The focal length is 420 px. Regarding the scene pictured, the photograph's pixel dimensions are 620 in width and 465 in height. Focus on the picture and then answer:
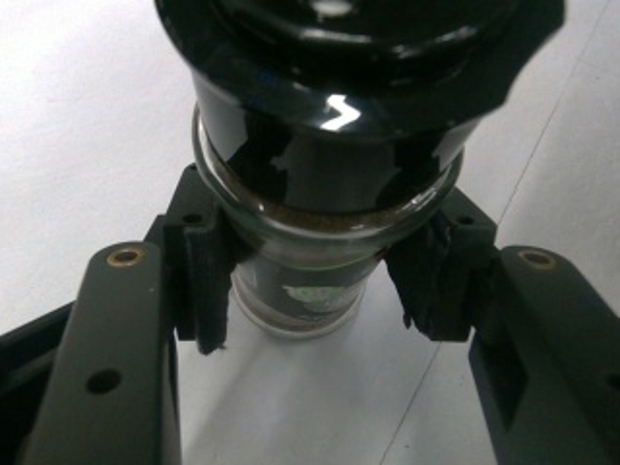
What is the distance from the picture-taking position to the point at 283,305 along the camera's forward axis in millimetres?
90

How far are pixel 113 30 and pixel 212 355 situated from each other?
0.481 ft

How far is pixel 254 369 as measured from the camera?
0.406 ft

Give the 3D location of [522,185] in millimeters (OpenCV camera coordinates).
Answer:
(78, -17, 160)

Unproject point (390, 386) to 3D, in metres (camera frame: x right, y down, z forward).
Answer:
(0.023, 0.045, 0.126)

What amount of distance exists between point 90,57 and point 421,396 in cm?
17.9

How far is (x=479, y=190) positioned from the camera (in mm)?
157

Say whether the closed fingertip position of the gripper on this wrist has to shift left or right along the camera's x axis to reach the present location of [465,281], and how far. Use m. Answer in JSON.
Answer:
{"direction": "right", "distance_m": 0.028}

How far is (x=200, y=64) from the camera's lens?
3.6cm

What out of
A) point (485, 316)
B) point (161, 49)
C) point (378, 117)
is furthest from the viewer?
point (161, 49)

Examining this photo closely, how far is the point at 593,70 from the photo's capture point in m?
0.189

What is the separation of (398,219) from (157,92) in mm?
141

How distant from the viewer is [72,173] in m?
0.146

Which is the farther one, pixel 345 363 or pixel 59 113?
pixel 59 113

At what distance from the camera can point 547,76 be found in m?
0.186

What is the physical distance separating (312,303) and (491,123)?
12.5 cm

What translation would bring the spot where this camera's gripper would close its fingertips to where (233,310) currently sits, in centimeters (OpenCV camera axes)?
(-2.1, 2.9, 2.3)

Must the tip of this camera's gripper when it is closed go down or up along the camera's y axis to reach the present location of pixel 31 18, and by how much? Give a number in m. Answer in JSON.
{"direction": "up", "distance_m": 0.089}

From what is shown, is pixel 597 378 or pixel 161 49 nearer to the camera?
pixel 597 378

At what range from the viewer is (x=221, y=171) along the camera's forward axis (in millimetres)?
56

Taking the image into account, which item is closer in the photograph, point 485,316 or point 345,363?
point 485,316

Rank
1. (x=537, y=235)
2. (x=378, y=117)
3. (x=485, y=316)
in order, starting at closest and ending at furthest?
(x=378, y=117) < (x=485, y=316) < (x=537, y=235)

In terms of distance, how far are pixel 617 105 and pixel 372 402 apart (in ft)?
0.524

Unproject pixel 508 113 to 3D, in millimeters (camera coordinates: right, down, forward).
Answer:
(80, -48, 175)

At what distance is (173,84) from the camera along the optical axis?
0.167 m

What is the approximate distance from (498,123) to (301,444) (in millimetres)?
140

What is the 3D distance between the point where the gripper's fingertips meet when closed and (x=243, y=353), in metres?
0.048
